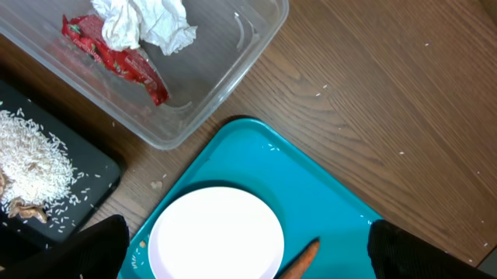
The red wrapper never gets reached by a sideways scan starting at the image centre if the scan goes which way, right or left?
Answer: right
In a 1x2 grid whose cells are indexed by decreasing x, which cell contains the red wrapper, column 0 or column 1?
Answer: column 1
